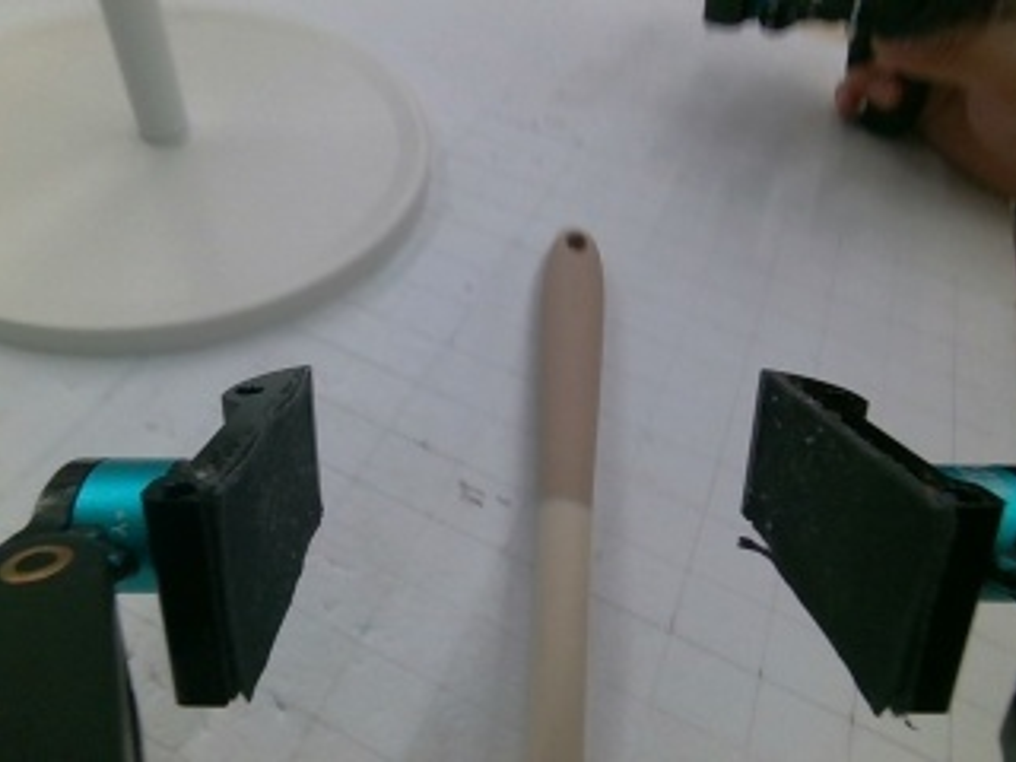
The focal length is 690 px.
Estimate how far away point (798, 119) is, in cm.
35.5
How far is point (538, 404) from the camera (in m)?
0.223
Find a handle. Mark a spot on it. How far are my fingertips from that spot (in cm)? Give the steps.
Where the fingertips would meet: pixel (525, 426), depth ≈ 11.4 cm
Handle: pixel (566, 490), depth ≈ 19.8 cm
Forward = object depth - fingertip depth = 19.8 - 11.4 = 8.4 cm
Right of the fingertips ≈ 1.9 cm
Down from the fingertips ≈ 2.4 cm
Straight-line distance = √(forward² + right² + down²) = √(8.4² + 1.9² + 2.4²) = 8.9 cm
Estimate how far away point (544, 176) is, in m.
0.300
